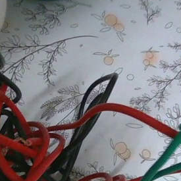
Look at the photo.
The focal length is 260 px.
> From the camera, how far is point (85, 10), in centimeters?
23.2 cm
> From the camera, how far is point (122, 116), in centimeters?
19.8 cm
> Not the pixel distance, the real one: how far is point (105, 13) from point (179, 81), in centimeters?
8.9 cm
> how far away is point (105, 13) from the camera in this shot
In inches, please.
9.3 in
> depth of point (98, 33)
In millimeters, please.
225 mm
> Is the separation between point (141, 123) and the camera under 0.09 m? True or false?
false
